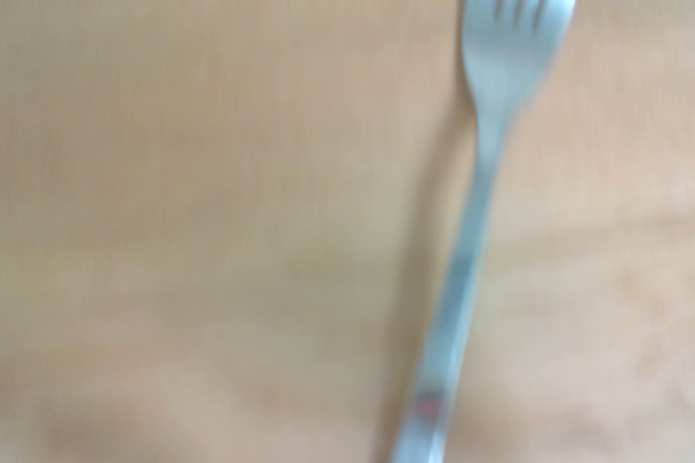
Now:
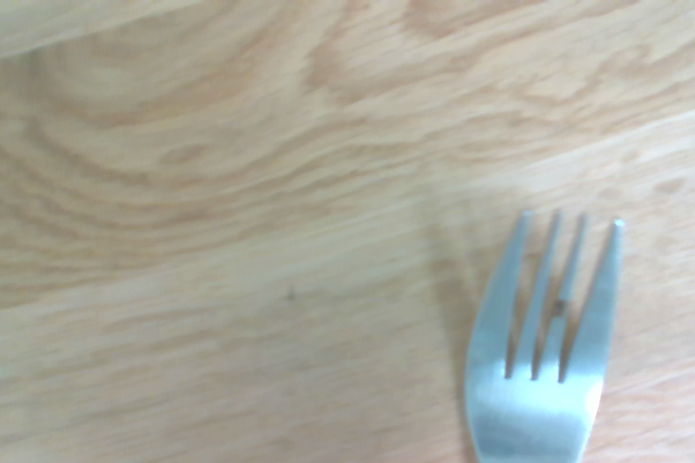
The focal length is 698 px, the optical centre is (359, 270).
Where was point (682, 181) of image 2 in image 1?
out of view
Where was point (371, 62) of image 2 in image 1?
out of view
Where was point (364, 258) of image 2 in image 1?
out of view
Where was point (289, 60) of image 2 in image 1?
out of view
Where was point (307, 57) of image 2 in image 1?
out of view
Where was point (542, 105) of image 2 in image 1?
out of view
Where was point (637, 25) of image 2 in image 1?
out of view
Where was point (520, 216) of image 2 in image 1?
out of view
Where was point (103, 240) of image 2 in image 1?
out of view
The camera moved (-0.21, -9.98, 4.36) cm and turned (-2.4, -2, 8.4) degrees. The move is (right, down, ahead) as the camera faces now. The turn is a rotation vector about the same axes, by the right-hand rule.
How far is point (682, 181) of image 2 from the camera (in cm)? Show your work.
Same point in image 1: out of view, so can't triangulate
Depth ≈ 14.9 cm
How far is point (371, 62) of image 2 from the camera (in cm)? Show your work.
Same point in image 1: out of view, so can't triangulate
Depth ≈ 14.8 cm
